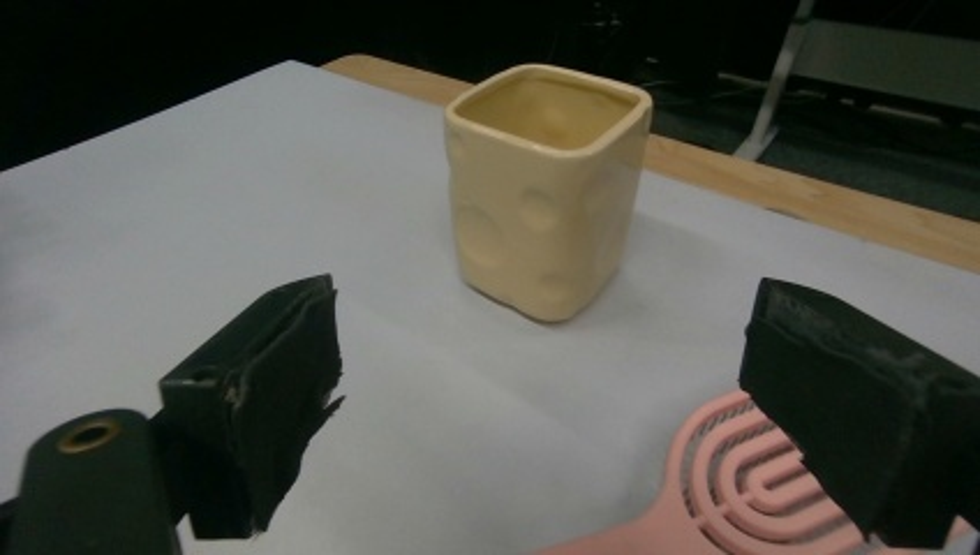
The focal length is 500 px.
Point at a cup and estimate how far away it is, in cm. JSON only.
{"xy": [548, 123], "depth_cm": 28.8}
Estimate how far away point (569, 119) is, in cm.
28.0
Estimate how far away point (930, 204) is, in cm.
135.4
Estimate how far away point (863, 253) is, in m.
0.321
